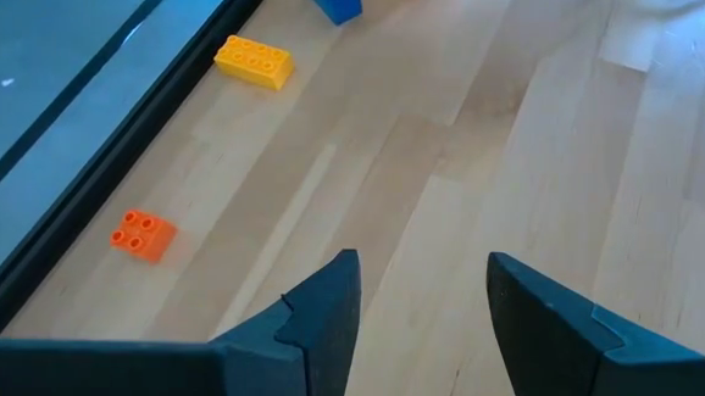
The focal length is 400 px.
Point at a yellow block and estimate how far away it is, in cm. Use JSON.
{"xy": [251, 61], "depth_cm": 36.3}
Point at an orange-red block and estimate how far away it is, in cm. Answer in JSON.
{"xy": [143, 235], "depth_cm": 29.8}
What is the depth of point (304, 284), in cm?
8.2
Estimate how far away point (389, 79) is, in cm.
37.0
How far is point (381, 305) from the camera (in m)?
0.286
